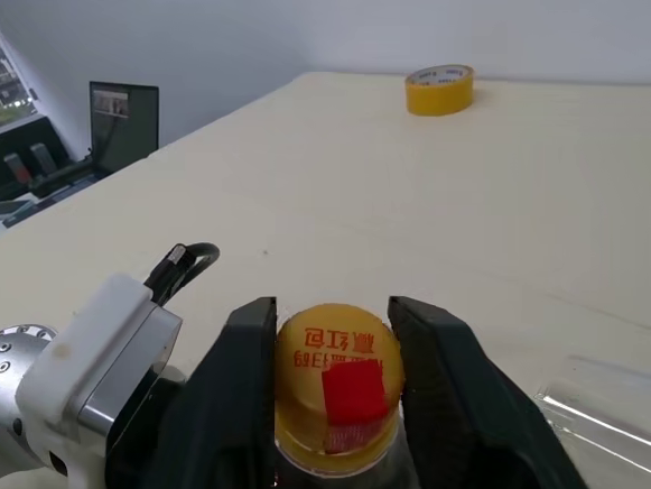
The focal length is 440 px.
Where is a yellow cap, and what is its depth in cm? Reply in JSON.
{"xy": [338, 361], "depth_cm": 8.3}
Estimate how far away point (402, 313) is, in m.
0.09
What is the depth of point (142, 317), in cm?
13.3
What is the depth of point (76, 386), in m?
0.12
